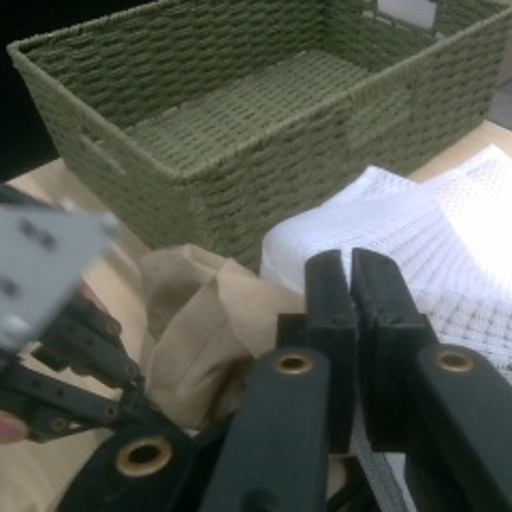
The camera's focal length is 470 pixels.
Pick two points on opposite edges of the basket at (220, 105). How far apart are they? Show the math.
True span ≈ 39.9 cm
Edges: (50, 134), (464, 134)
Span in the image = 464 - 50 = 414 px
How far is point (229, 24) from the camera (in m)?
0.505
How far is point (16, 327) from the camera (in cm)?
13.9
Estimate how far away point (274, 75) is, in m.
0.566
